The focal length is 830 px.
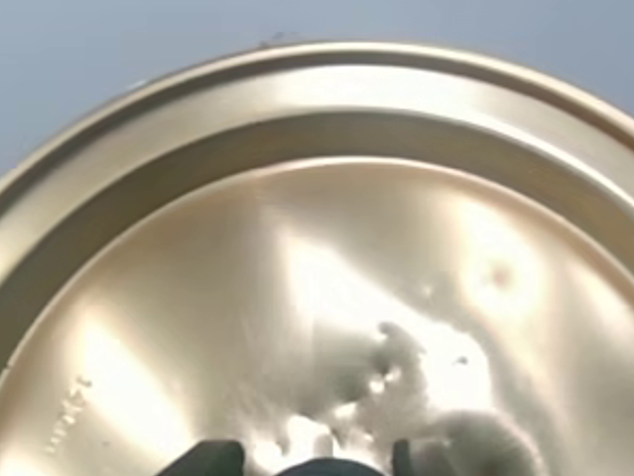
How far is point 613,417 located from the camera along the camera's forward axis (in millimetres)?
137

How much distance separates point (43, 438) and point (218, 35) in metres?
0.24

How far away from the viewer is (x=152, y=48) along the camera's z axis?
356 millimetres

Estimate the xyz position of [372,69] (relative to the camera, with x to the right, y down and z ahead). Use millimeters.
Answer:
(10, -31, 153)

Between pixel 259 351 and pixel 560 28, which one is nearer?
pixel 259 351

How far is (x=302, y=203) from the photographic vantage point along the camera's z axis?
6.13 inches

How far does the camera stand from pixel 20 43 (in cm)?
34.1

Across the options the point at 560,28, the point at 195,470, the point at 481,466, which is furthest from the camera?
the point at 560,28

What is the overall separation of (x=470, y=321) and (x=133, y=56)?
24.9 cm

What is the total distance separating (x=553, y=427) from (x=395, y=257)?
0.135 feet

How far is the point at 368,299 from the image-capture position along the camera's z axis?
14.9 centimetres

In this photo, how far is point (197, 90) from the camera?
0.516ft

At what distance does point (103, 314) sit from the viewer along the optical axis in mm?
157

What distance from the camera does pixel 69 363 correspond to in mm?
156

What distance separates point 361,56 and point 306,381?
0.06m

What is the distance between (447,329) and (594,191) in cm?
3.6

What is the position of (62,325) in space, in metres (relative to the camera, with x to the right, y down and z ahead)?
(-0.046, 0.016, 0.158)

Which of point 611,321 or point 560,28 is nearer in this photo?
point 611,321

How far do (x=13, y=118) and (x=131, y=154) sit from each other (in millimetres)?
214

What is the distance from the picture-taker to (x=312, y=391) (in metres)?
0.15

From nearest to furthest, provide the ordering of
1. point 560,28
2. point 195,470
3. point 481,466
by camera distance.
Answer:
point 195,470 < point 481,466 < point 560,28

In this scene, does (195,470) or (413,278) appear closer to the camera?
(195,470)

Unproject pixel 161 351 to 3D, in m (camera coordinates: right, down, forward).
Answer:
(-0.028, 0.021, 0.153)
